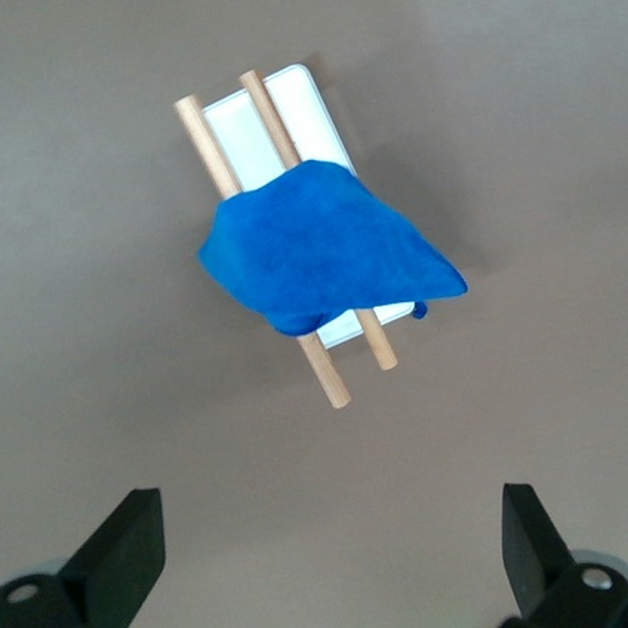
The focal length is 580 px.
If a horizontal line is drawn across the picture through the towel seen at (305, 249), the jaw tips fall below it.
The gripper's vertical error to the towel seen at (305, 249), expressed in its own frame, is 6 centimeters up.
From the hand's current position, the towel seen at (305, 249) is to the left.
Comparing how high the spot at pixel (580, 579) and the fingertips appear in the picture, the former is lower.
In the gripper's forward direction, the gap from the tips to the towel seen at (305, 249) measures 23 centimeters.
